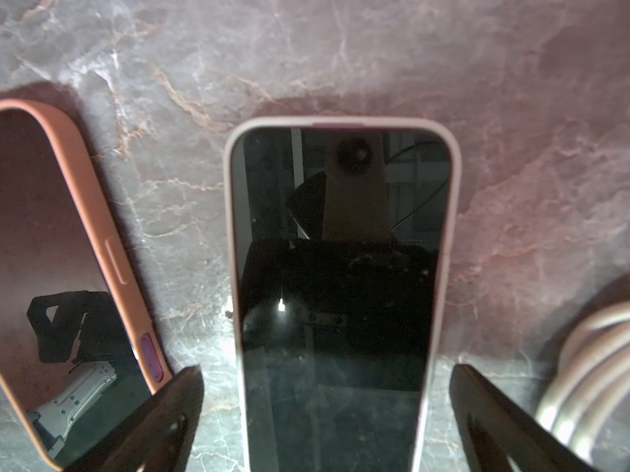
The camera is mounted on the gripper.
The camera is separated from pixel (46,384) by 12.7 cm.
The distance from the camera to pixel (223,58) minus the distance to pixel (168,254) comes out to -2.1 cm.
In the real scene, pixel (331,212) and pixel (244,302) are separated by 4.7 cm, point to point.
